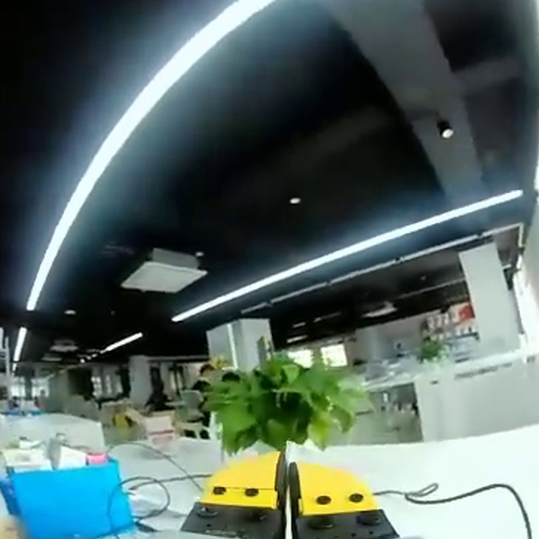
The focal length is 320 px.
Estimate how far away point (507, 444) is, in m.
0.568
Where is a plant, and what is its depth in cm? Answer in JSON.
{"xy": [281, 401], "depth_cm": 62.0}
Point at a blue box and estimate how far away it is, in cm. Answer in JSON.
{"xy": [67, 504], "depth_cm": 33.0}
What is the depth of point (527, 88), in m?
1.634
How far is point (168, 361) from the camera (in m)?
5.006
